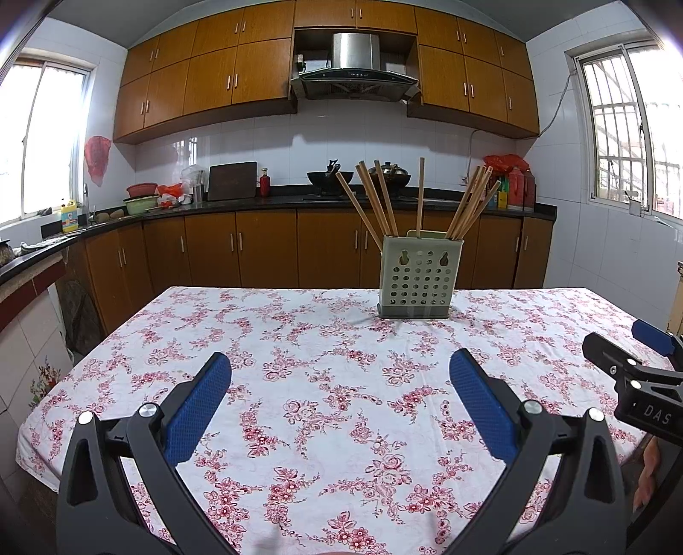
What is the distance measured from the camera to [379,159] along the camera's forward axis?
75.24 inches

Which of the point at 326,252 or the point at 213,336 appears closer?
the point at 213,336

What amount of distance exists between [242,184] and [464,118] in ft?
5.992

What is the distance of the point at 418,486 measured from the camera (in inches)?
6.18

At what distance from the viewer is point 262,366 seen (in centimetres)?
31.0

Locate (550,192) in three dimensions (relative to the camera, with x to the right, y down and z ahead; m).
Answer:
(1.679, -0.679, 1.534)

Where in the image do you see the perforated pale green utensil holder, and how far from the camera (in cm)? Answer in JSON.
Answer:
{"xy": [419, 276], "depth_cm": 41.6}

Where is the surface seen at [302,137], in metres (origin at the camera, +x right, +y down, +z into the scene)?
(-0.299, -1.093, 1.841)

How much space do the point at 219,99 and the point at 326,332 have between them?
1841 millimetres

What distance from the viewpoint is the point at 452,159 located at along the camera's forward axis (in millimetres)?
1914

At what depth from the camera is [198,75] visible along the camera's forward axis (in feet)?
4.225

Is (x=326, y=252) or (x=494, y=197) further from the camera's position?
(x=494, y=197)

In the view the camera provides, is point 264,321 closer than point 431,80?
Yes

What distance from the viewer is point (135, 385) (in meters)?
0.234

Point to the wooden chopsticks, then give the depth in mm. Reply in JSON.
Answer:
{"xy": [375, 197], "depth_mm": 363}

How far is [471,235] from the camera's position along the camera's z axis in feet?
5.100

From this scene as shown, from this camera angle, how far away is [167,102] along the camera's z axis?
1335mm

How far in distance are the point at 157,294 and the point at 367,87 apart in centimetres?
212.9

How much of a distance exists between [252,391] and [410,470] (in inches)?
7.38
